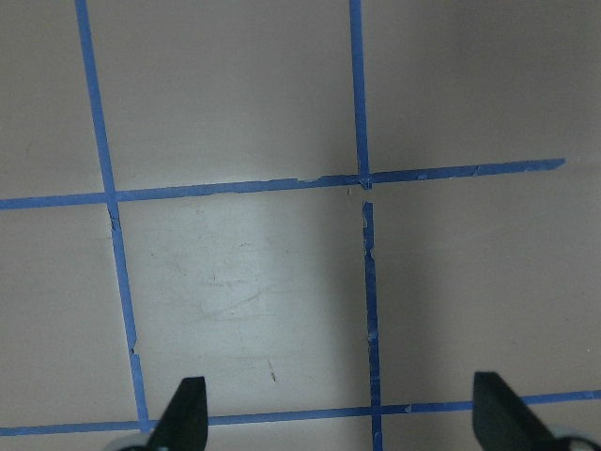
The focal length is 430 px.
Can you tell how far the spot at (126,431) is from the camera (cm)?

around 45.3 cm

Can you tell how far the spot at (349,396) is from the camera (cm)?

around 44.6 cm

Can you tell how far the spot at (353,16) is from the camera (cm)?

around 37.9 cm

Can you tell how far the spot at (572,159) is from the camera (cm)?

around 40.1 cm

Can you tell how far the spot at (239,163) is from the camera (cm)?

around 40.2 cm

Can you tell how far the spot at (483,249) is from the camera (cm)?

around 41.7 cm

